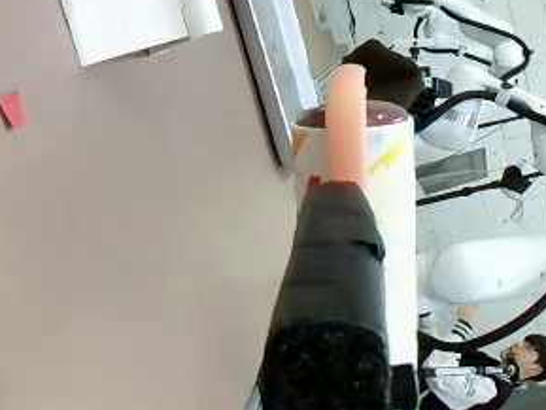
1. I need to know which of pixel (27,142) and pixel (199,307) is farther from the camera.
For pixel (27,142) versus pixel (199,307), the deeper object is pixel (199,307).
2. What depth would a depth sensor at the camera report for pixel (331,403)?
Relative to the camera, pixel (331,403) sits at a depth of 98 millimeters.
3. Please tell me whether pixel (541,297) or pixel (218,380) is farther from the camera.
Measured from the camera, the farther of pixel (541,297) and pixel (218,380) is pixel (541,297).
